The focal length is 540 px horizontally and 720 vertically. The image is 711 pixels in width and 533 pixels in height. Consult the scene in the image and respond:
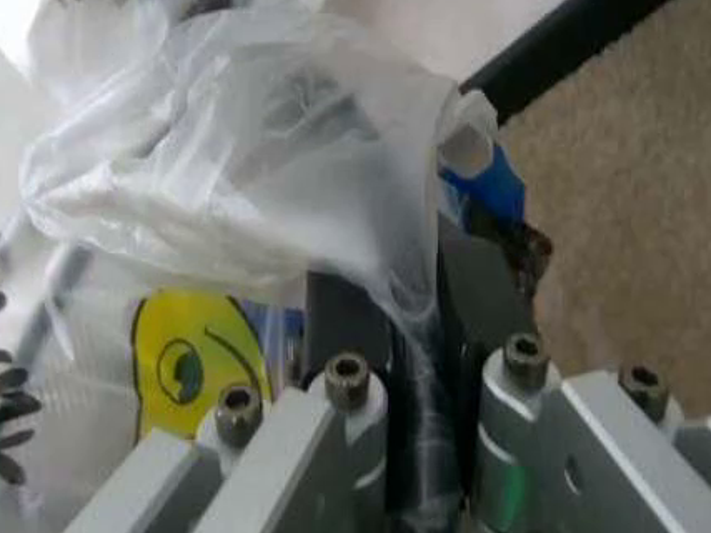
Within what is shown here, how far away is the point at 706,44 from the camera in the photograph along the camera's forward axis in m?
0.378

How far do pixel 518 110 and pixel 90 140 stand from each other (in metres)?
0.377

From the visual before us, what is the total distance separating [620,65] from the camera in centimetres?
41.5

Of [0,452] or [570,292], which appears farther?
[570,292]

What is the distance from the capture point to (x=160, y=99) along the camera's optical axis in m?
0.152

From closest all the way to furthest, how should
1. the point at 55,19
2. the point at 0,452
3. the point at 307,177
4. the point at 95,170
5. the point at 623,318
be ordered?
the point at 307,177 < the point at 95,170 < the point at 0,452 < the point at 55,19 < the point at 623,318

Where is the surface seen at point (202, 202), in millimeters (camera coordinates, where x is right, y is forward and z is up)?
(-36, 124, 11)

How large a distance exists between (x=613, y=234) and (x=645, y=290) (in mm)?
39

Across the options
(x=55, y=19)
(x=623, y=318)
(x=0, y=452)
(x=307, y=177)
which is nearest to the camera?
(x=307, y=177)

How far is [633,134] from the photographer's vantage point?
39.5cm

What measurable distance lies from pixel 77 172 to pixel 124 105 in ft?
0.067

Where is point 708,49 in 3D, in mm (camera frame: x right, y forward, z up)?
(246, 377, 114)

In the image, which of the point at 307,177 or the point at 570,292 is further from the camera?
the point at 570,292

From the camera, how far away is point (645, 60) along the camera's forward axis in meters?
0.403

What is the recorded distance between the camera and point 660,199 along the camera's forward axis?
0.371 meters

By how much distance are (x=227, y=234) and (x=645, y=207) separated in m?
0.341

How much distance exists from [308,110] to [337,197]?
0.022m

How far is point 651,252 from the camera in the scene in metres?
0.364

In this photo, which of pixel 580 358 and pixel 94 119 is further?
pixel 580 358

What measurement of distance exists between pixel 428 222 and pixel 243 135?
0.154ft

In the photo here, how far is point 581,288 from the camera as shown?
389mm

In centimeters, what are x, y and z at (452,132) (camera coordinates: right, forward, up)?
(2.4, 13.4, 2.5)

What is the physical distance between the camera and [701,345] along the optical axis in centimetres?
33.0
